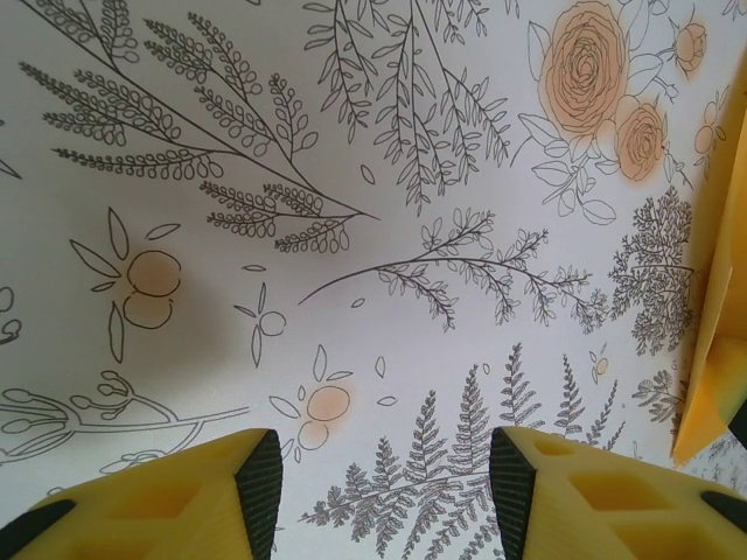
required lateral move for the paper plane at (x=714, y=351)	right
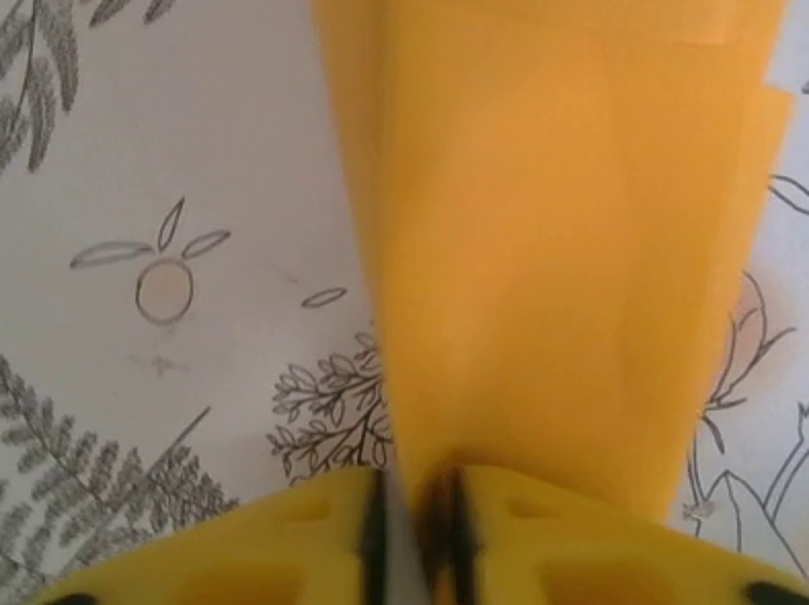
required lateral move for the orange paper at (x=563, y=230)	right
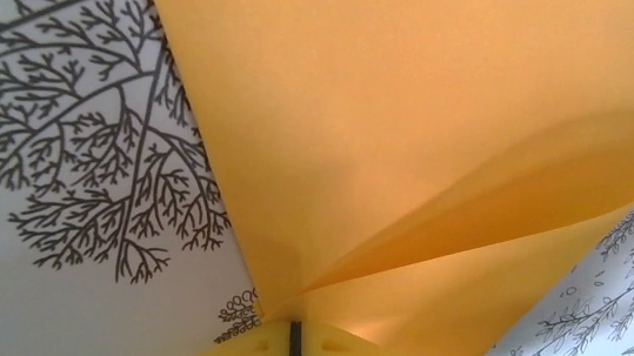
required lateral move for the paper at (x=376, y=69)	right
